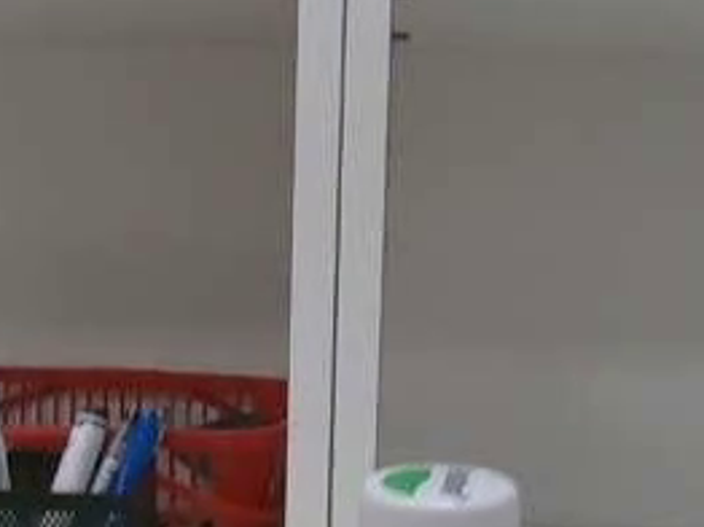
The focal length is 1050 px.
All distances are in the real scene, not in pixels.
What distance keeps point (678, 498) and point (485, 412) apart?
14.1 centimetres

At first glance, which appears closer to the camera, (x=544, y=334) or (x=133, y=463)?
(x=133, y=463)

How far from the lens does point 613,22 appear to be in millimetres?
557

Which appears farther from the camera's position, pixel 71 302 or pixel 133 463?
pixel 71 302

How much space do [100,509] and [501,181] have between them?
14.02 inches

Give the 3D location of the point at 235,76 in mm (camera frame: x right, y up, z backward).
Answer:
(-75, 118, -681)

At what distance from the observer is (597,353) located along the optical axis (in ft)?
2.256

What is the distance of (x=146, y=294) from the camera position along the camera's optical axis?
0.691 metres

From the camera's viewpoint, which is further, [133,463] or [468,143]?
[468,143]

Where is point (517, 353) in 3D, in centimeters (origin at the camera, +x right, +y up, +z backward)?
(10.8, -6.0, -69.0)

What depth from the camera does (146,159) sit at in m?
0.686

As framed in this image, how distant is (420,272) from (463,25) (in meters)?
0.172

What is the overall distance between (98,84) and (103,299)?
13.9 centimetres

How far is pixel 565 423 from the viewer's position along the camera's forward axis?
2.267ft

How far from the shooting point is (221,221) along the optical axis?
687 mm

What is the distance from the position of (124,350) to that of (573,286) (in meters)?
0.297

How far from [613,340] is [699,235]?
0.282 feet

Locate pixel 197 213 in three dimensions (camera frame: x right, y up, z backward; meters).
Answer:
(-0.101, 0.031, -0.687)

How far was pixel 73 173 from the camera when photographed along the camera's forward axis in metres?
0.688

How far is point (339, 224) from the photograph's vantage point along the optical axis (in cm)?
44.8

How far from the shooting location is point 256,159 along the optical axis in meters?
0.684
